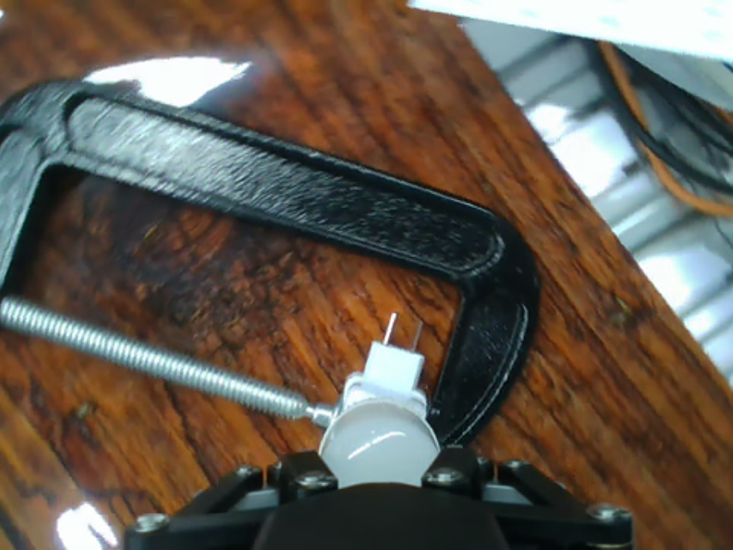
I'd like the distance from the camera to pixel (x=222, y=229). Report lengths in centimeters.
Approximately 36.8 cm.
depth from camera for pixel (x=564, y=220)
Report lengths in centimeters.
Approximately 36.4 cm.
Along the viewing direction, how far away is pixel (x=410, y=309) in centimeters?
Approximately 36.7 cm.
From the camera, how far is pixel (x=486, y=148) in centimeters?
Approximately 36.5 cm.
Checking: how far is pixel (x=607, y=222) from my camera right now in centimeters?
Approximately 36.5 cm.
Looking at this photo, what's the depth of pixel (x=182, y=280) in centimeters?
Approximately 36.9 cm.
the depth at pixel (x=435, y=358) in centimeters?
Approximately 36.7 cm.
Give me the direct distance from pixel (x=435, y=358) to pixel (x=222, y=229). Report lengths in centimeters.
Approximately 13.2 cm.
